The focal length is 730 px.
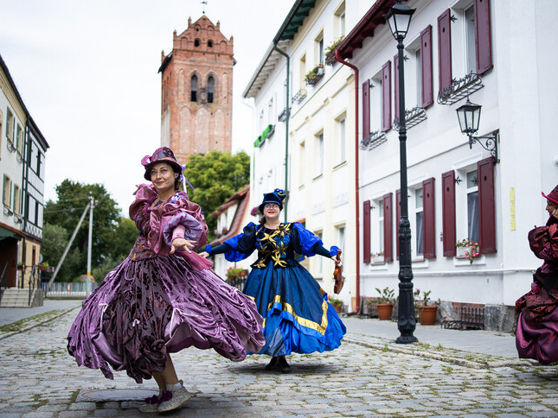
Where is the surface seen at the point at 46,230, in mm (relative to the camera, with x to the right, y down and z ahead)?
(-22153, 2018, 70752)

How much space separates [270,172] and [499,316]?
20.6 meters

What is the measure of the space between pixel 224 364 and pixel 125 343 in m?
3.92

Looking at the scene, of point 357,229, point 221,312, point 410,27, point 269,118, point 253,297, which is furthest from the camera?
point 269,118

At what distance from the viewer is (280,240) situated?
25.7 ft

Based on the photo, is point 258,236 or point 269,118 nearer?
point 258,236

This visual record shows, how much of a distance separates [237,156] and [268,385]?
5568cm

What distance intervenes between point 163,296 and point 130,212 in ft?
2.70

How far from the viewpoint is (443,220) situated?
48.4ft

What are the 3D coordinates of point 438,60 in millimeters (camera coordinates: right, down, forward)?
(3322, -3115, 15214)

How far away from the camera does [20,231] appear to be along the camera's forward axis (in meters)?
32.2

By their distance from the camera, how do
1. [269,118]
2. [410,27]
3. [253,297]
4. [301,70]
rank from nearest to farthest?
[253,297] → [410,27] → [301,70] → [269,118]

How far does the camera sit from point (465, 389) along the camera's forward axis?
6225mm

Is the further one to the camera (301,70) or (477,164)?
(301,70)

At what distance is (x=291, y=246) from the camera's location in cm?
793

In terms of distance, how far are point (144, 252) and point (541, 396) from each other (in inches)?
130

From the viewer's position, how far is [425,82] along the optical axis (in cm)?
1570

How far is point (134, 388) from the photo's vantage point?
6.54 metres

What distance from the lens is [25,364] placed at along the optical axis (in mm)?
8639

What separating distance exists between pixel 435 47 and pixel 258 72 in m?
18.6

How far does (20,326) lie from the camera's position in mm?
16095

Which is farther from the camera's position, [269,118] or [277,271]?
[269,118]

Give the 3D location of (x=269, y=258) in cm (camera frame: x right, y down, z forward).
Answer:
(-10, 53, 790)
